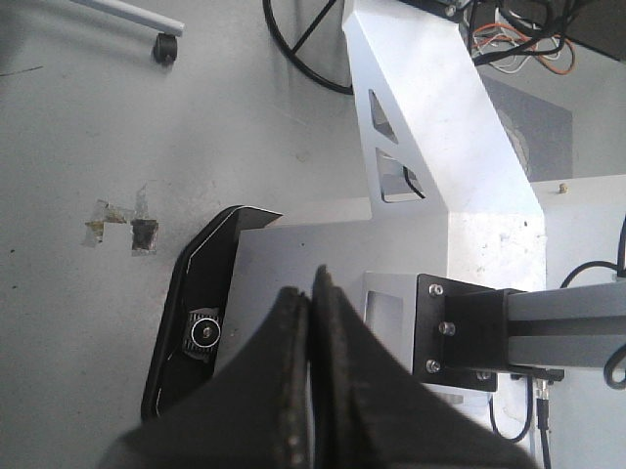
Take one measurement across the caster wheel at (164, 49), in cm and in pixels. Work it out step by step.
Real size ≈ 6.6 cm
Opposite edges: (164, 33), (164, 64)
Size in pixels = 64 − 33 = 31 px
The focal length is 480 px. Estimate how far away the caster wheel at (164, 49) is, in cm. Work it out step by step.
Depth = focal length × real size ÷ size in pixels = 480 × 6.6 ÷ 31 = 102.2 cm
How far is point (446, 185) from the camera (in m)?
0.468
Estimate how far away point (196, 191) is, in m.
1.052
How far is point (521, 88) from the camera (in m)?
1.520
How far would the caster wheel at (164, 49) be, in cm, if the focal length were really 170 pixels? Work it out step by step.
Depth = focal length × real size ÷ size in pixels = 170 × 6.6 ÷ 31 = 36.2 cm
